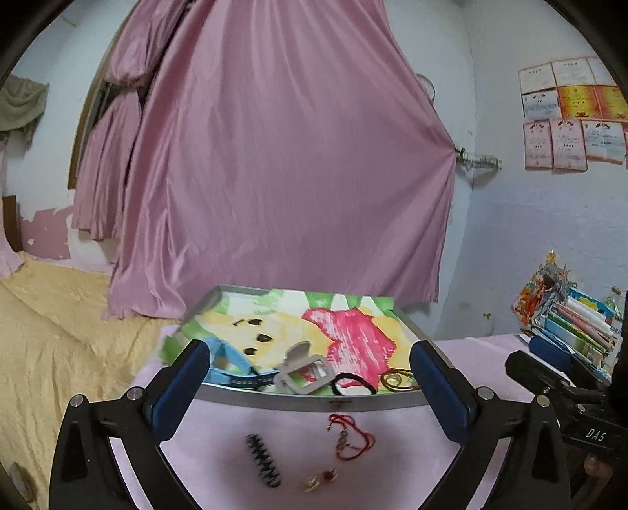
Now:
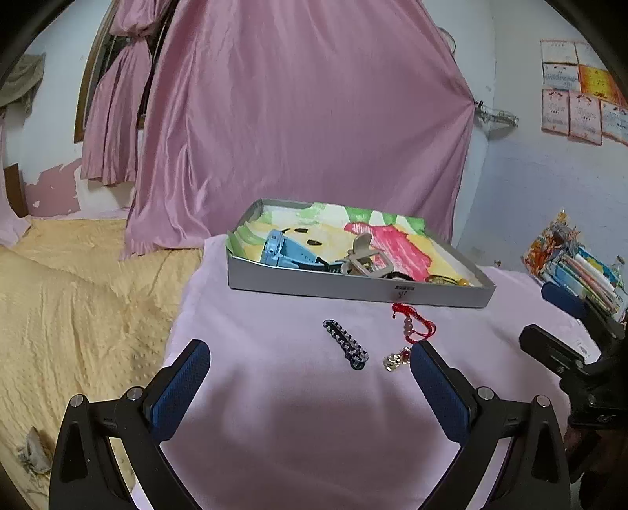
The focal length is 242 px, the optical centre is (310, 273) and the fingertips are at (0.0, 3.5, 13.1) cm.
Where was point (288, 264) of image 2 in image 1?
[219, 376]
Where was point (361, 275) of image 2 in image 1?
[288, 393]
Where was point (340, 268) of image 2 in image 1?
[274, 378]
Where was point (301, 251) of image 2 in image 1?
[239, 357]
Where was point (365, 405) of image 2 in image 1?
out of view
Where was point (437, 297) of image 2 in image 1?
[381, 405]
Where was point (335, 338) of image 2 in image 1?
[255, 455]
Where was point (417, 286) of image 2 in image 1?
[354, 399]
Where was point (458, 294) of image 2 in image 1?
[404, 400]
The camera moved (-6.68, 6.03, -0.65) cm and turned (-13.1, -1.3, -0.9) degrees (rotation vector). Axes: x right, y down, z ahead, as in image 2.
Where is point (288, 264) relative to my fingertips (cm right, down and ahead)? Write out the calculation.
Match in image 1: (219, 376)
Lens distortion: too large to triangulate
Depth ≈ 24.4 cm
Right of the camera = (x - centre x) * depth / focal length = (288 - 310) * 24.4 / 242 = -2.2 cm
Down from the camera = (y - centre y) * depth / focal length = (264 - 273) * 24.4 / 242 = -0.9 cm
From the fingertips = (right, down, depth) - fingertips = (-2.2, -0.9, 24.4) - (0.0, 3.5, 13.1) = (-2.2, -4.4, 11.3) cm
Would the fingertips close on that exact spot? no
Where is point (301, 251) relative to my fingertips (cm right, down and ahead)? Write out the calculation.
Match in image 1: (239, 357)
Lens distortion: too large to triangulate
Depth ≈ 28.0 cm
Right of the camera = (x - centre x) * depth / focal length = (301 - 310) * 28.0 / 242 = -1.0 cm
Down from the camera = (y - centre y) * depth / focal length = (251 - 273) * 28.0 / 242 = -2.5 cm
From the fingertips = (right, down, depth) - fingertips = (-1.0, -2.5, 28.0) - (0.0, 3.5, 13.1) = (-1.0, -6.0, 14.9) cm
Would the fingertips close on that exact spot? no
